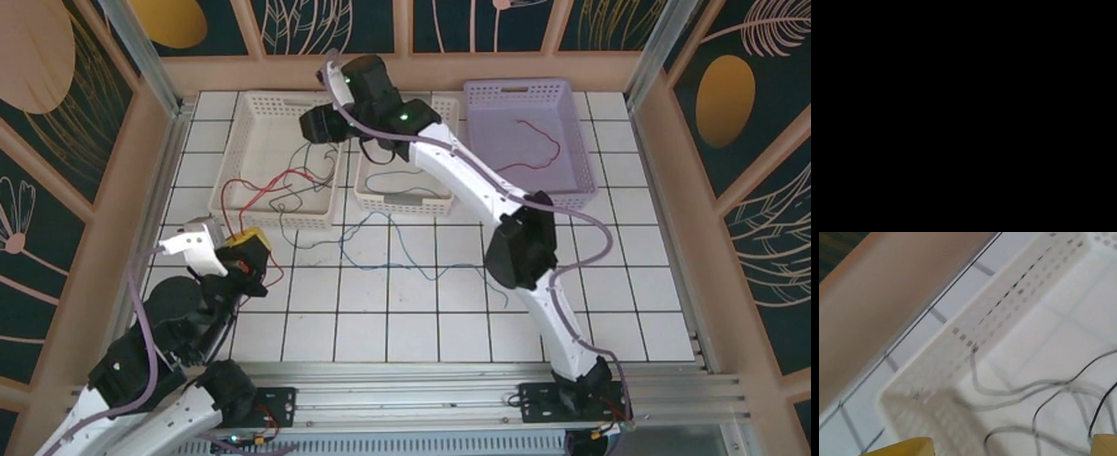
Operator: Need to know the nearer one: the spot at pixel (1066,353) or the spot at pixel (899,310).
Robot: the spot at pixel (1066,353)
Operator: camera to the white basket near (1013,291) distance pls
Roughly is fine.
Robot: 0.38m
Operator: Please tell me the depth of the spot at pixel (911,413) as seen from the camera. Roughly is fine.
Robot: 0.37m
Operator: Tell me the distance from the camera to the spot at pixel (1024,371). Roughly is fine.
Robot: 0.38m
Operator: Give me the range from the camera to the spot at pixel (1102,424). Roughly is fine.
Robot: 0.30m
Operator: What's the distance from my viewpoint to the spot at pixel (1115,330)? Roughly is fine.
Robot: 0.34m
